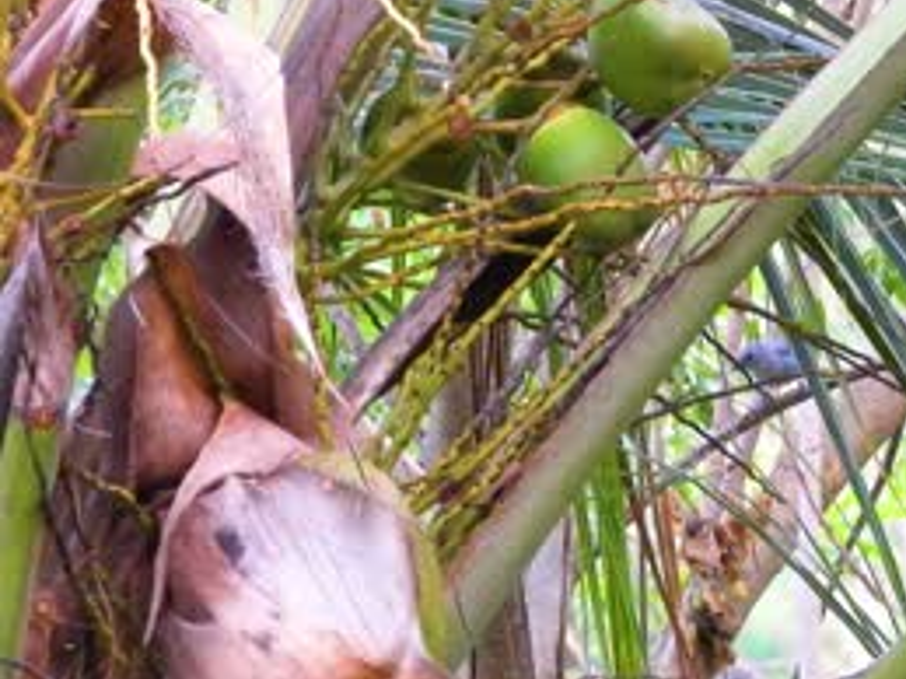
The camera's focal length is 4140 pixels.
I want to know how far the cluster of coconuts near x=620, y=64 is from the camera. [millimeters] 3717
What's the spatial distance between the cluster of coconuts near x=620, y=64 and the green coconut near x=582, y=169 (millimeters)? 130
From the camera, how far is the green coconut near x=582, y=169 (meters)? 3.635
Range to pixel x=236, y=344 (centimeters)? 341.6
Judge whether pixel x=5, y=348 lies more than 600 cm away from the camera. No
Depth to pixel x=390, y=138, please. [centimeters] 360.3
